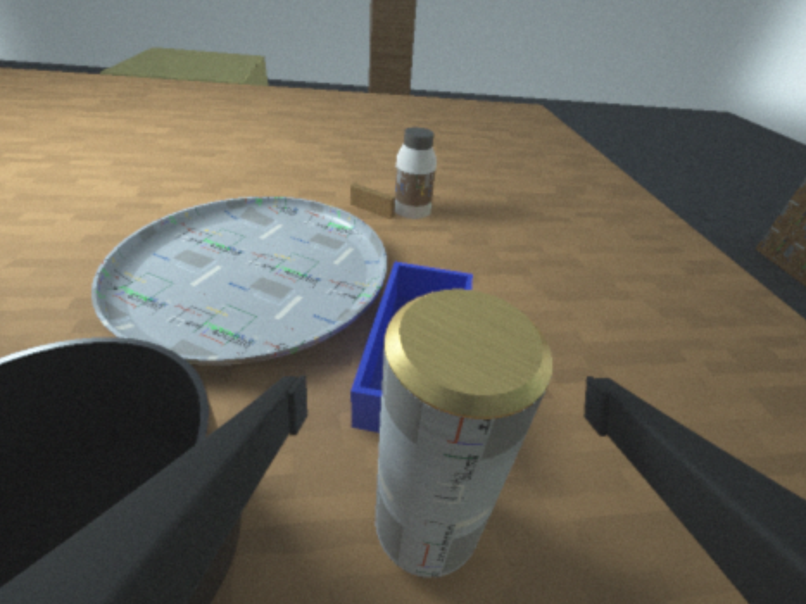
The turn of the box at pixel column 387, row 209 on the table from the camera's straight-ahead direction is 62 deg.
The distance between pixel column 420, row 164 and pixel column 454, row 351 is 32.4 cm.
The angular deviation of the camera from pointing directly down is 49 deg.
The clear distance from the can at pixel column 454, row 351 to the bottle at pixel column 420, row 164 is 28.1 cm.
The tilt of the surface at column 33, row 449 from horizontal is 89 deg.
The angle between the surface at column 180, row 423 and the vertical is 1 deg.
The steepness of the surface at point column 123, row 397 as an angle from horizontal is 89 deg.
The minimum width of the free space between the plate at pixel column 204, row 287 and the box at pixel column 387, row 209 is 4.2 cm.
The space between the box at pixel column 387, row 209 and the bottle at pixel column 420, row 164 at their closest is 0.7 cm.
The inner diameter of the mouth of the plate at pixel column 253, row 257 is 21.3 cm.
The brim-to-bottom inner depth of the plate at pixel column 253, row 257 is 1.5 cm.
